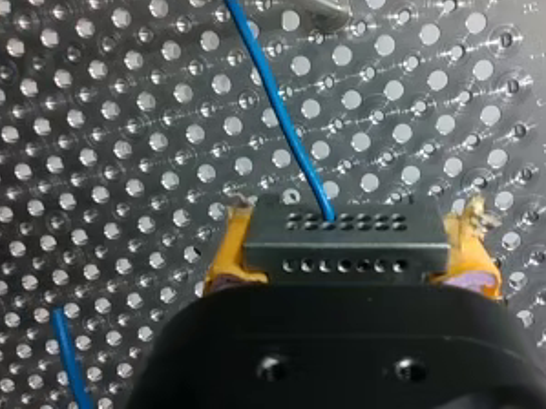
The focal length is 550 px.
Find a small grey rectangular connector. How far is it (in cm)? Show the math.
Location: (384, 245)
Edges: (245, 240), (446, 240)
Size in the image = 446 - 245 = 201 px
Physical size ≈ 4.3 cm
Distance from the camera = focal length × physical size / size in the image = 550 × 4.3 / 201 = 11.8 cm
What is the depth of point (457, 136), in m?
0.25
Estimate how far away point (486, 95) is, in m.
0.24
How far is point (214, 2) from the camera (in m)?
0.26
